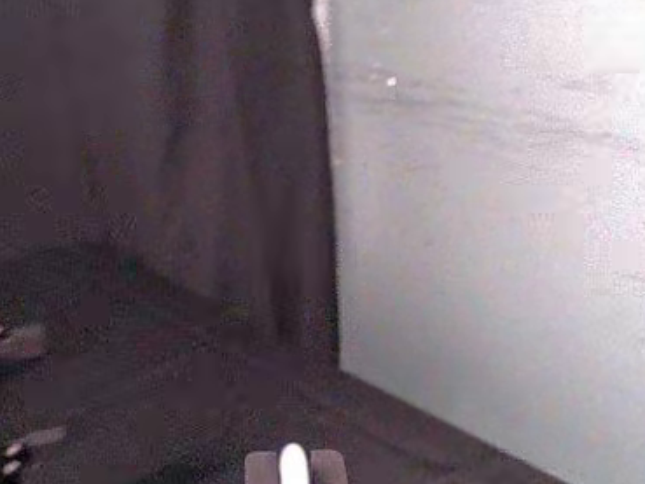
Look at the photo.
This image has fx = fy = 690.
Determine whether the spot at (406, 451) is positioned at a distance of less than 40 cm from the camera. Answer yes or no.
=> No
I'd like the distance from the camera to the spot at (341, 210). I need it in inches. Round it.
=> 38 in
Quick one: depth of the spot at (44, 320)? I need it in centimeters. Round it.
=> 69 cm
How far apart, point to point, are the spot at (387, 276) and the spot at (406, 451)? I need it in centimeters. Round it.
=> 47 cm
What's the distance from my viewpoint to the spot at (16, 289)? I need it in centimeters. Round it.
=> 76 cm
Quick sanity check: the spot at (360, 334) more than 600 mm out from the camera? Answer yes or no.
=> Yes
